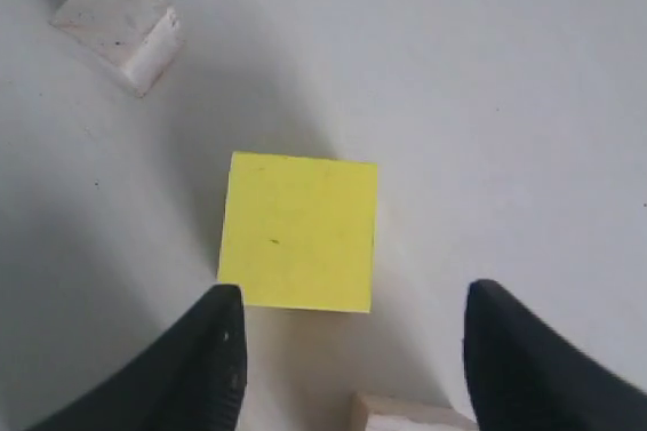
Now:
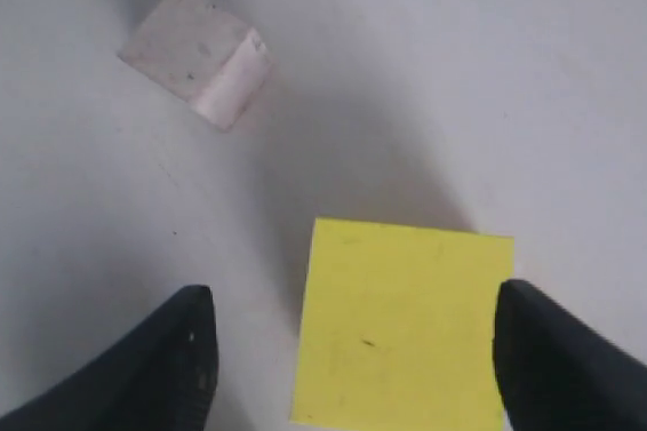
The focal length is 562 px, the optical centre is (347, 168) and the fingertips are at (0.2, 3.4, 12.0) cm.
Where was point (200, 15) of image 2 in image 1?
out of view
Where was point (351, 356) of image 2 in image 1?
[262, 251]
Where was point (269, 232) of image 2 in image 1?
[181, 182]
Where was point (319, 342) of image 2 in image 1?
[237, 242]
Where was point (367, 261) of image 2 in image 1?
[274, 182]
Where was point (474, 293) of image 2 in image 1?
[352, 204]
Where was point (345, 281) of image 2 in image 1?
[258, 197]
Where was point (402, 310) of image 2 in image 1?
[300, 217]
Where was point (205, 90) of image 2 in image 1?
[130, 56]
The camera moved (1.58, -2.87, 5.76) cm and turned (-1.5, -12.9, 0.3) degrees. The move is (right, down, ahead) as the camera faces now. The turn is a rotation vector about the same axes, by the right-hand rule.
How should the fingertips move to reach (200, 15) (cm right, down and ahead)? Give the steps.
Match in image 1: out of view, so can't triangulate
Estimated depth ≈ 22.8 cm
Right of the camera = (x - centre x) × depth / focal length = (200 - 347) × 22.8 / 562 = -6.0 cm
Down from the camera = (y - centre y) × depth / focal length = (15 - 168) × 22.8 / 562 = -6.2 cm
Offset = (right, down, depth) - fingertips = (-6.0, -6.2, 22.8) - (0.2, 3.4, 12.0) = (-6.2, -9.6, 10.8) cm
Between the fingers? no
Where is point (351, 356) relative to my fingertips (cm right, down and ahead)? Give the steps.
Match in image 1: (262, 251)
Lens distortion: small
With the camera's turn undone = (262, 251) rotated by (1.5, 12.9, -0.3) degrees = (390, 235)
Disparity in y = 235 - 356 = -121 px
Pixels from centre = 235 - 168 = 67 px
Depth = (focal length × move down - pixels from centre × move ahead) / disparity = (562 × (-2.87) - 67 × 5.76) / (-121) = (-1612.94 - 385.92) / (-121) = -1998.86 / (-121) = 16.5 cm
Right of the camera = (x - centre x) × depth / focal length = (351 - 347) × 16.5 / 562 = 0.1 cm
Down from the camera = (y - centre y) × depth / focal length = (356 - 168) × 16.5 / 562 = 5.5 cm
Offset = (right, down, depth) - fingertips = (0.1, 5.5, 16.5) - (0.2, 3.4, 12.0) = (-0.1, 2.1, 4.5) cm
Between the fingers? no
